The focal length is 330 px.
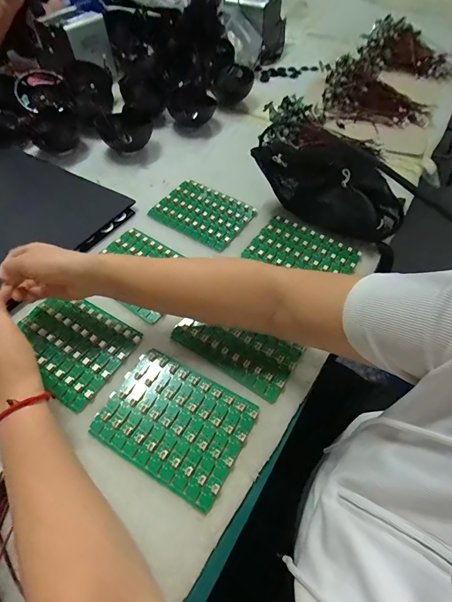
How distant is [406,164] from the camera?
2.359 ft

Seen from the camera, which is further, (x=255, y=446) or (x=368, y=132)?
(x=368, y=132)

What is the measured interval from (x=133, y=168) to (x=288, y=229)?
1.182 ft

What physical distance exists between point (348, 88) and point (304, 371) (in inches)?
29.56

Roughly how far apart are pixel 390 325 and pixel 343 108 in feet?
2.547

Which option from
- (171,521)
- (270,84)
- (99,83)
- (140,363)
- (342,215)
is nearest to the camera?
(171,521)

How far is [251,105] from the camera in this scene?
0.858 metres

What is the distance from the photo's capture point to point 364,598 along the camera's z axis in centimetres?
23.4

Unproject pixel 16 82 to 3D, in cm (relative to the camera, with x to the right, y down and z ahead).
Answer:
(-48.4, -50.7, 77.1)

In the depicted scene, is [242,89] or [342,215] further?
[242,89]

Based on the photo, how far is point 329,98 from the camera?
841 millimetres

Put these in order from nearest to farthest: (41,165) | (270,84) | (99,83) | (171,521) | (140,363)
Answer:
(171,521) < (140,363) < (41,165) < (99,83) < (270,84)

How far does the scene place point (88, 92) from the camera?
761 mm

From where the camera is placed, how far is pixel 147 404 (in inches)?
16.05

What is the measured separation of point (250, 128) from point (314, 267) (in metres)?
0.397

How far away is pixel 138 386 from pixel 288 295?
22.0 cm

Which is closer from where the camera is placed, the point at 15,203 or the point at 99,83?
the point at 15,203

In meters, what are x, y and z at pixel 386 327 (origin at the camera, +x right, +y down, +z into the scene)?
(0.132, 0.022, 0.273)

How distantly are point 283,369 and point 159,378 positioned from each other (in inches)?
6.36

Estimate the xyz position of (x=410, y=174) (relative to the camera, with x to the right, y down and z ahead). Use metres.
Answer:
(0.407, -0.281, 0.737)

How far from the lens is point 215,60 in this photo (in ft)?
2.872

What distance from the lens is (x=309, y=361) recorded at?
44.1 cm

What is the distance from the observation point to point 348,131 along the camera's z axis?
2.544 ft
